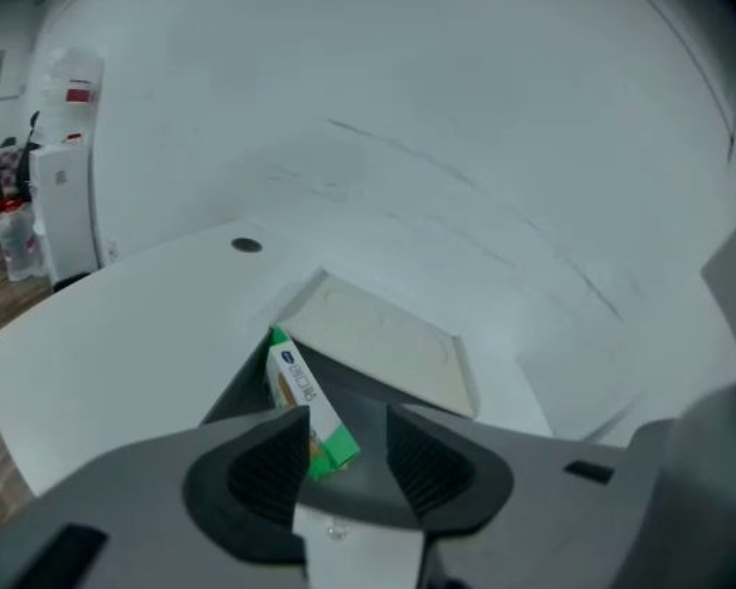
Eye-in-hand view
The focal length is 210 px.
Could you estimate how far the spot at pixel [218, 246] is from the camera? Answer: 35.1 cm
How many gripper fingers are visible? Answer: Two
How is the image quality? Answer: Soft and slightly blurry, with wide-angle distortion
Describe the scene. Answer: A gripper with two dark, ridged fingers is held over a white table against a scuffed white wall. On the table is an open box with its pale lid folded back, holding a white and green carton. A water dispenser with a large bottle on top stands in the background on the left.
